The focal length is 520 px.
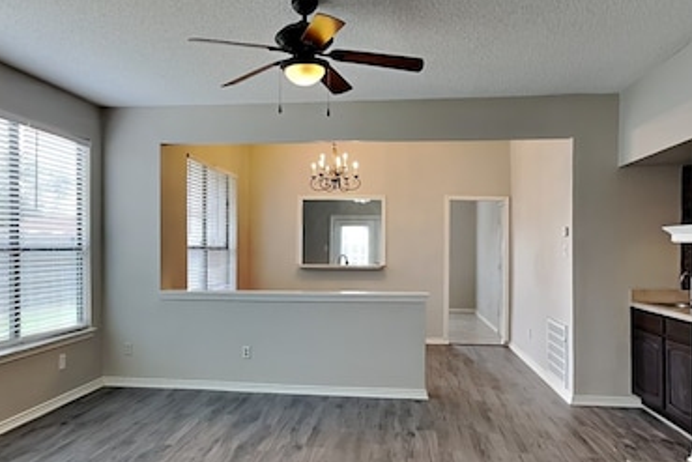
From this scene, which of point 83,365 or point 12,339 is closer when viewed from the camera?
point 12,339

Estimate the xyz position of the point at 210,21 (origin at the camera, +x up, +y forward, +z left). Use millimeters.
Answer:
(1228, 3078, 804)

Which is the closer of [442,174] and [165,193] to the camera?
[165,193]

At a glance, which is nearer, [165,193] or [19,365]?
[19,365]

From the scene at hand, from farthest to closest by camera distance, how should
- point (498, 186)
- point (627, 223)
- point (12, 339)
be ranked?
point (498, 186) → point (627, 223) → point (12, 339)

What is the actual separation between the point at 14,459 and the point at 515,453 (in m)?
3.29

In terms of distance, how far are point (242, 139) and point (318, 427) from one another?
2725 millimetres

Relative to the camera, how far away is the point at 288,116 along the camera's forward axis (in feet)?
16.1

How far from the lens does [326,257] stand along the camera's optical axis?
7719 millimetres

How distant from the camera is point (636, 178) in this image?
462 centimetres

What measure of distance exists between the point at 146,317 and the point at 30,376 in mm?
1175

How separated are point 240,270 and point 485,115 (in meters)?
4.28

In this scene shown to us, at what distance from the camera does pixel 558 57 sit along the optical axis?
3720 millimetres

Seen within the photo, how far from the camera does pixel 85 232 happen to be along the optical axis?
4785 mm

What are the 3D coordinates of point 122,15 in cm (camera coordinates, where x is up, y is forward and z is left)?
(124, 300, 130)

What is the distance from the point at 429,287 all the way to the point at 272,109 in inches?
150

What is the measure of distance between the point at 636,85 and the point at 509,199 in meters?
3.22

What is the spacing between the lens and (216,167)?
261 inches

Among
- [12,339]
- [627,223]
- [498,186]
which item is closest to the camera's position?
[12,339]

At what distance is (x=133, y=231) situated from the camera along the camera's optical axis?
16.4 ft

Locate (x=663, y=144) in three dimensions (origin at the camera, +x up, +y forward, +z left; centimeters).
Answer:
(62, 389, -231)

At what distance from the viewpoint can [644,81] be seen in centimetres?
420

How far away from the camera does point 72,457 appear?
3265mm
